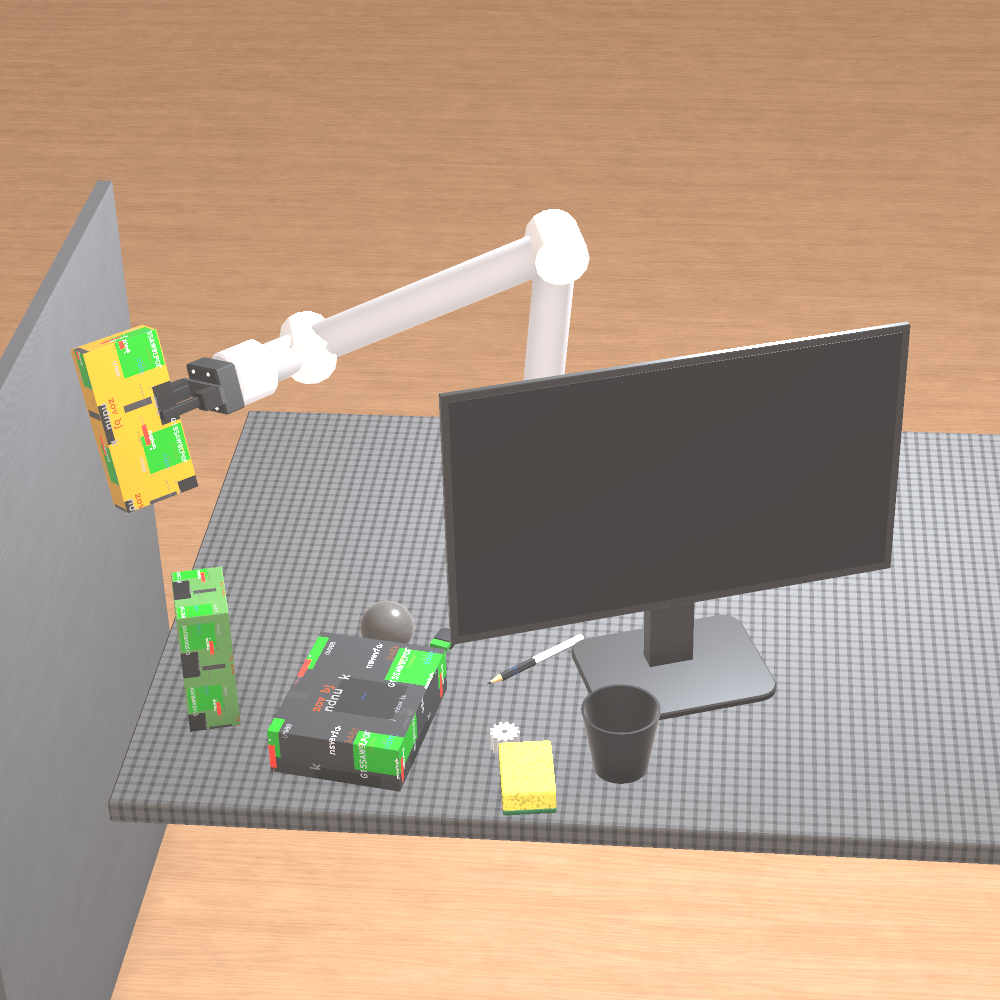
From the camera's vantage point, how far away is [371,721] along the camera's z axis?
2701 mm

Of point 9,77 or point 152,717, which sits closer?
point 152,717

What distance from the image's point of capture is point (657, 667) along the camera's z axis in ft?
9.366

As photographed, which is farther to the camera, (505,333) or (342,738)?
(505,333)

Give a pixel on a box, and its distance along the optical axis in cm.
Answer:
[205,648], 272.6 cm

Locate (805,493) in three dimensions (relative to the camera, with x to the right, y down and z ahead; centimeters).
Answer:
(35.8, -0.8, 275.9)

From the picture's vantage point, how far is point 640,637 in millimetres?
2906

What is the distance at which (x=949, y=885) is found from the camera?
11.554 ft

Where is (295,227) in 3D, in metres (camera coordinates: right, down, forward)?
(-0.467, -0.622, 5.370)

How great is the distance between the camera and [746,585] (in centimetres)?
281.1

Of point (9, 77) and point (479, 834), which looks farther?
point (9, 77)

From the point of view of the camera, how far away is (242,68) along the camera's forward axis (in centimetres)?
613.3

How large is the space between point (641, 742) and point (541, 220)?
0.619 m

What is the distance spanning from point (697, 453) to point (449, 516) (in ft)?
0.966

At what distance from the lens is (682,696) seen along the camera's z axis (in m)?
2.807

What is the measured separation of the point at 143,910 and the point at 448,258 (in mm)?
2101

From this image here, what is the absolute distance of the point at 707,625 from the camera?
292.3 centimetres

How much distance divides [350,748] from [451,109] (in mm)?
3453
